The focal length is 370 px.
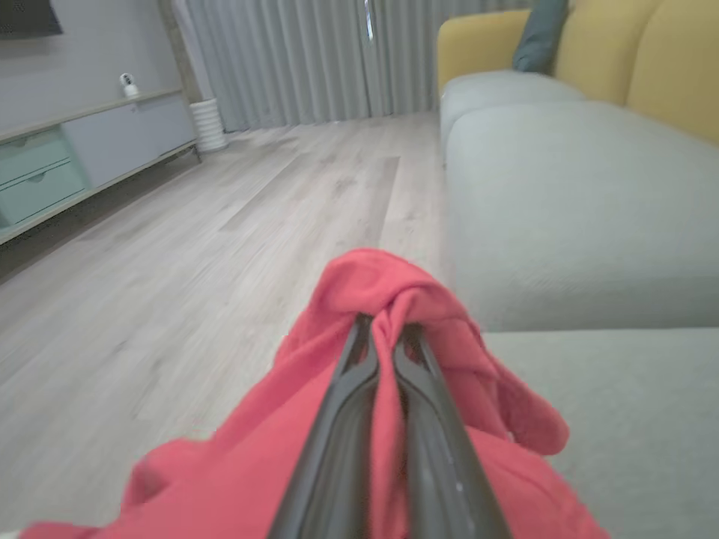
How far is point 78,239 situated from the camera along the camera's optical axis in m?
1.812

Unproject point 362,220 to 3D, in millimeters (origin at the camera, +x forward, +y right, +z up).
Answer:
(1499, 12, 198)

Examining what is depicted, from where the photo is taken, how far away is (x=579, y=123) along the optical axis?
0.905 m

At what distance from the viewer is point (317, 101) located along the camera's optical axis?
3491 mm

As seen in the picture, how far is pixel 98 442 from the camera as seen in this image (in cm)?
75.9

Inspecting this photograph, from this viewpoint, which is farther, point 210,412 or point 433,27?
point 433,27

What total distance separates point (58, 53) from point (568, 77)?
266.8 cm

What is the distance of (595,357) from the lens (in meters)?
0.283

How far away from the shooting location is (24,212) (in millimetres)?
1594

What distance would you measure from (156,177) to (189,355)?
2137 mm

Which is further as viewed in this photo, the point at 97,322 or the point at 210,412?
the point at 97,322

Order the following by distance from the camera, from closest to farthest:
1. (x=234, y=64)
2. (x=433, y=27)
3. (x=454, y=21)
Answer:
(x=454, y=21)
(x=433, y=27)
(x=234, y=64)

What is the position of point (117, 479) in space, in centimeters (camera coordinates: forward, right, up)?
(67.6, -45.1, -39.1)

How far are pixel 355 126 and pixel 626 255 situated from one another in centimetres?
306.4

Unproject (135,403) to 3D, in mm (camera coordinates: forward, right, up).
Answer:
(838, -508, -303)

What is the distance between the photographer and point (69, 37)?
6.933 ft

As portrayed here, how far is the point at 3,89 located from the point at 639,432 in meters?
2.609

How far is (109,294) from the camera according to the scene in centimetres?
129.5

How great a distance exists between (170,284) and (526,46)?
2.109 meters

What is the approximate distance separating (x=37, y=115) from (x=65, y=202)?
567 mm

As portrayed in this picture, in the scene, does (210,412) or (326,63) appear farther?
(326,63)

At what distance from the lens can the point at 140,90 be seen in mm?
2622

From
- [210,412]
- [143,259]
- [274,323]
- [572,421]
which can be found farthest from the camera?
[143,259]
